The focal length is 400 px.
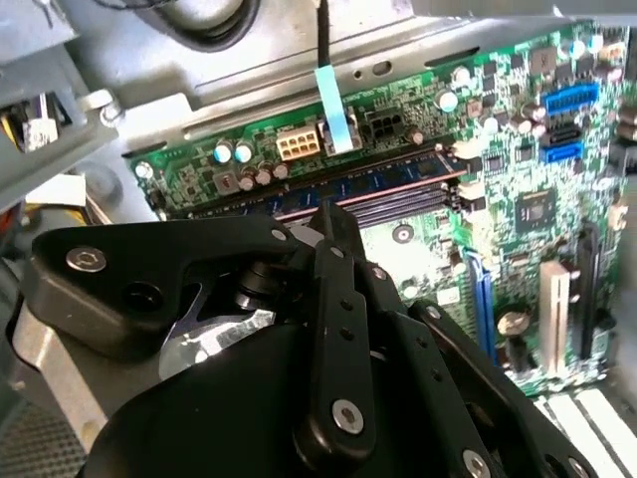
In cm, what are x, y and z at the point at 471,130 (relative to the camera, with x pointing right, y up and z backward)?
(7.5, 5.2, -19.0)

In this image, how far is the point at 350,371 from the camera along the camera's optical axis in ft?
0.23

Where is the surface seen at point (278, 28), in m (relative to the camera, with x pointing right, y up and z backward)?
(-0.018, 0.097, -0.180)

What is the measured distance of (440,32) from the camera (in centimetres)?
18.0

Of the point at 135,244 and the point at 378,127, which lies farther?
the point at 378,127

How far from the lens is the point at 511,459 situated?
0.08 meters

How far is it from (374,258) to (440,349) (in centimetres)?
12.1

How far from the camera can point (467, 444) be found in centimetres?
6.7

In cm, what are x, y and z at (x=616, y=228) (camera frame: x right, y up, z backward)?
(16.4, 0.5, -21.4)

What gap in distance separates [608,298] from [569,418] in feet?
0.30

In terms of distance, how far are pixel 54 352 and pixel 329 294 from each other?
54 millimetres

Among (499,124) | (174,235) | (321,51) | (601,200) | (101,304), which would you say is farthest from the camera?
(601,200)

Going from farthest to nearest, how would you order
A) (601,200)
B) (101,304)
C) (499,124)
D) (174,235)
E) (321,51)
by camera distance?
(601,200) → (499,124) → (321,51) → (174,235) → (101,304)

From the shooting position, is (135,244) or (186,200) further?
(186,200)

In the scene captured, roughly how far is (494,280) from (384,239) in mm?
75

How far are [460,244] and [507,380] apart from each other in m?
0.13

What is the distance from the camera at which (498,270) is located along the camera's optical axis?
23.2cm

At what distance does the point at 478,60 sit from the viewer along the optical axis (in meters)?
0.17

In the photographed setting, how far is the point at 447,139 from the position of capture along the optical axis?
19.2 cm

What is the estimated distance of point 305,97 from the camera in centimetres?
19.0

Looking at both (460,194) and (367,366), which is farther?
(460,194)

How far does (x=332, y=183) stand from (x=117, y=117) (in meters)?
0.10

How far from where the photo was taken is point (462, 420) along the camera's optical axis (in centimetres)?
7.2
